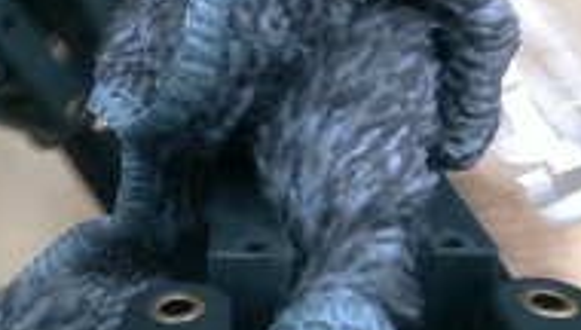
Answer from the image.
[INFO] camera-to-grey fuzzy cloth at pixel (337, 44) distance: 9.2 cm
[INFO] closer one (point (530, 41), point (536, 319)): point (536, 319)
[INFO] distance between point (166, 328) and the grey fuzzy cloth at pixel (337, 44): 4.6 cm
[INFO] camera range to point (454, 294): 8.0 cm
